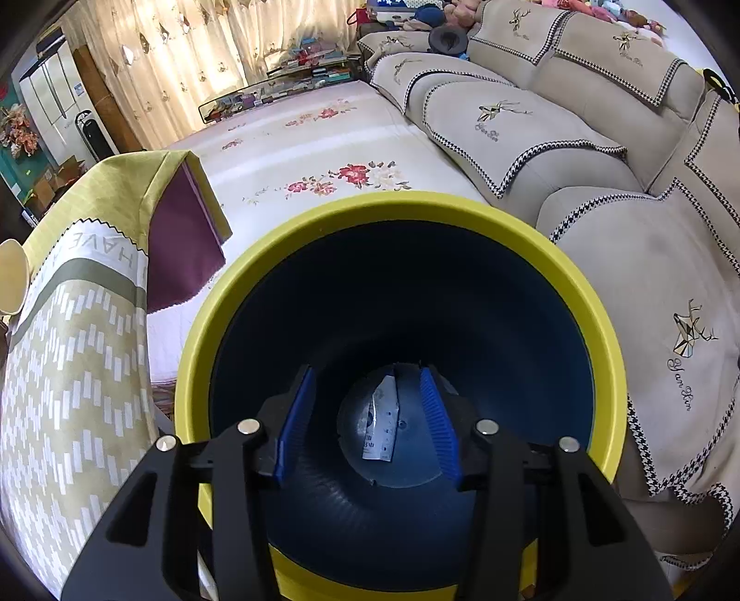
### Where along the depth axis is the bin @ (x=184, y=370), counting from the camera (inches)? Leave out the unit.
4.8

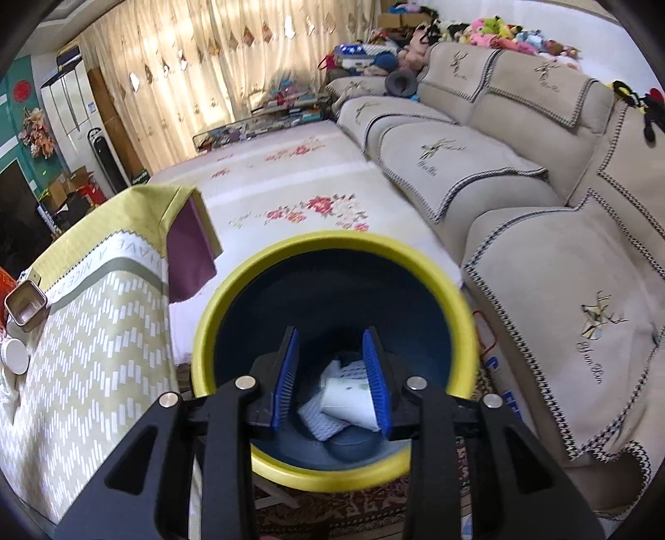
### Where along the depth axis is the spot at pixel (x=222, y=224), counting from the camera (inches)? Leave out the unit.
44.1

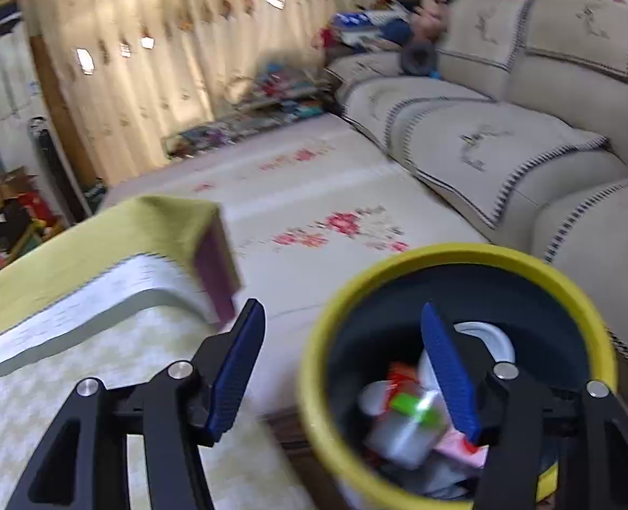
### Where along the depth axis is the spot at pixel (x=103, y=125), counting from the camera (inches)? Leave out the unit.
85.8

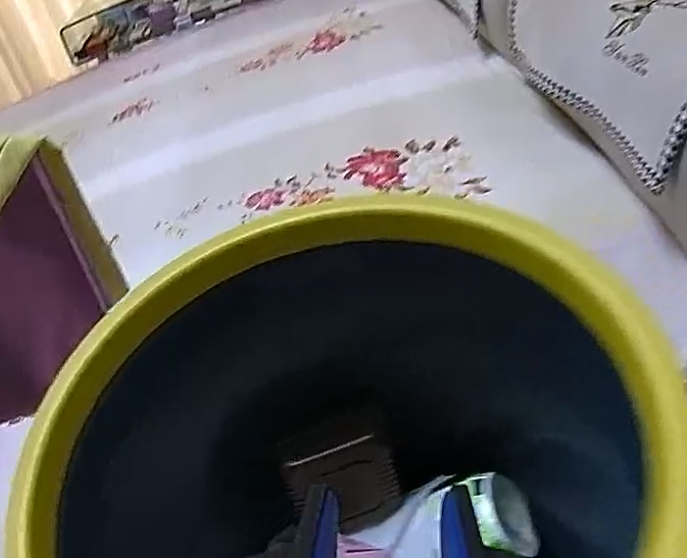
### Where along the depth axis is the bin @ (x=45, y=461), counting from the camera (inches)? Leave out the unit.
8.1

